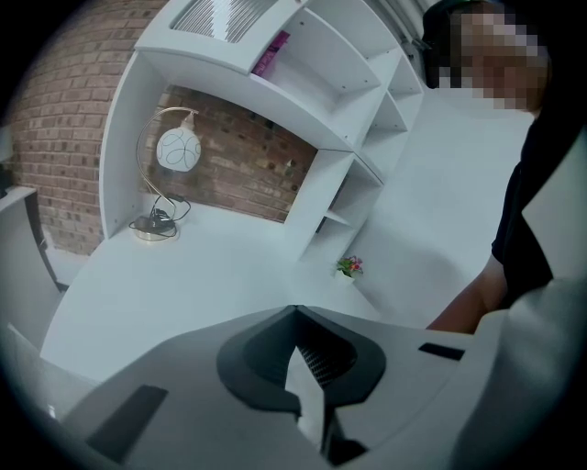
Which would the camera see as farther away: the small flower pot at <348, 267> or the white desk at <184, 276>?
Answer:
The small flower pot.
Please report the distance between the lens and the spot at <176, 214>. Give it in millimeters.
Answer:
472mm.
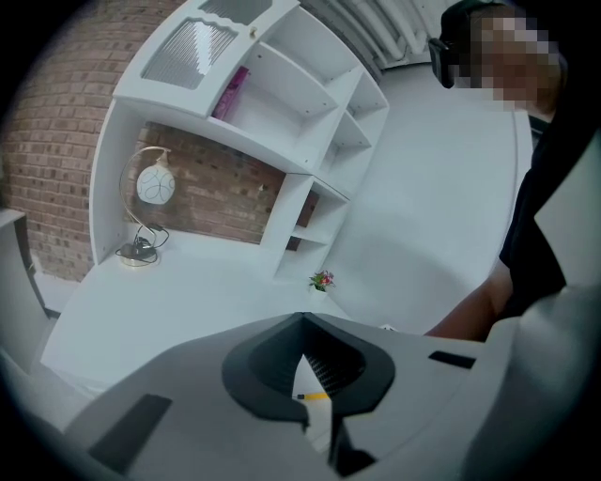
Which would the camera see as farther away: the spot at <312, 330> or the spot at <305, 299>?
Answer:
The spot at <305, 299>.
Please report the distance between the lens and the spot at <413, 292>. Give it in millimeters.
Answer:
570mm.
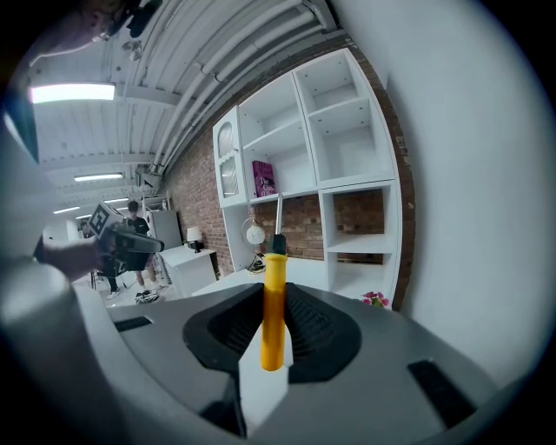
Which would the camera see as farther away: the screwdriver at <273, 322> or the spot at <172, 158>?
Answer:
The spot at <172, 158>.
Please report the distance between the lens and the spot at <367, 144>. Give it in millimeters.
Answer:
543mm.
